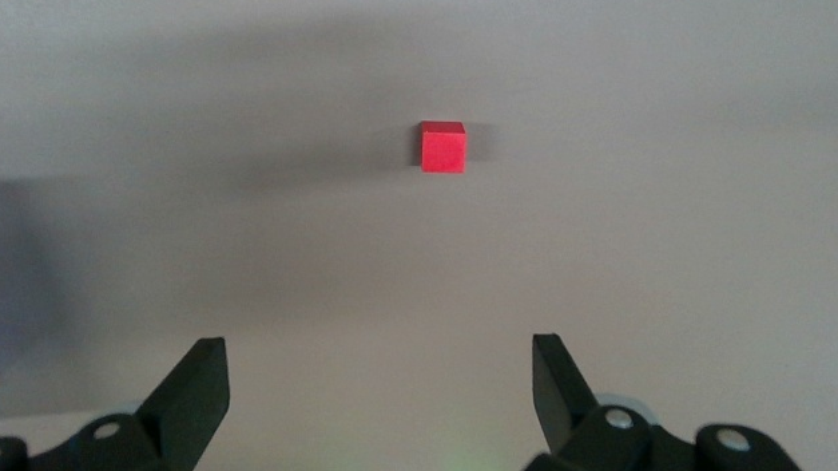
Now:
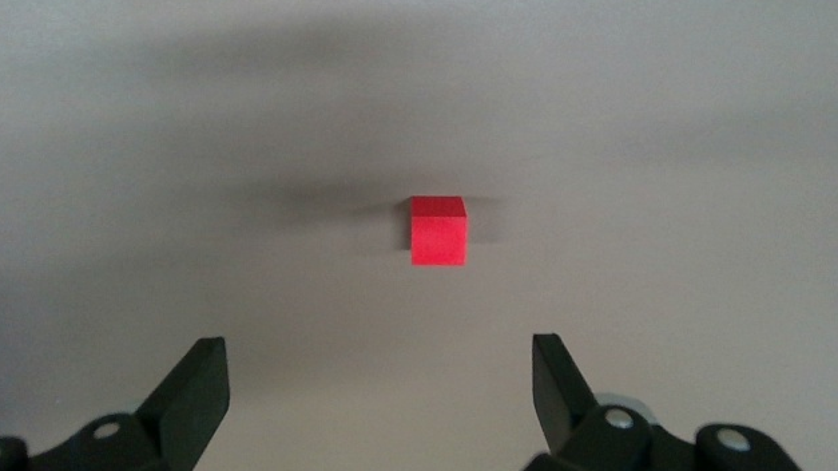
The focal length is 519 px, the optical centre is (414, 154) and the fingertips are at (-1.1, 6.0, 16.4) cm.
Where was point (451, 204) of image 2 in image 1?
[453, 126]
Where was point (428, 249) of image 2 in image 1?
[434, 158]
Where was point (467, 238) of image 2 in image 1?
[466, 149]
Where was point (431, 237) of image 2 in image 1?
[436, 148]
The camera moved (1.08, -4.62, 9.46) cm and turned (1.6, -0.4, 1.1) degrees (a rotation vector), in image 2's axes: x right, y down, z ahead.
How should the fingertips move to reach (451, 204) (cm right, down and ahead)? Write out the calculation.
Same point in image 1: (453, 126)
Lens distortion: small
Corrected for the turn = (453, 126) rotated by (-1.6, 0.4, -1.1) degrees = (456, 140)
Parallax in y = 140 − 204 = -64 px
Pixels from centre = 140 − 154 = -14 px
Depth = (focal length × move down − pixels from centre × move ahead) / parallax = (519 × (-4.62) − (-14) × 9.46) / (-64) = (-2397.78 − (-132.44)) / (-64) = -2265.34 / (-64) = 35.4 cm
Right of the camera = (x − centre x) × depth / focal length = (451 − 414) × 35.4 / 519 = 2.5 cm
Down from the camera = (y − centre y) × depth / focal length = (204 − 154) × 35.4 / 519 = 3.4 cm
From the fingertips = (right, down, depth) − fingertips = (2.5, 3.4, 35.4) − (-1.1, 6.0, 16.4) = (3.6, -2.6, 19.0) cm
Between the fingers? no
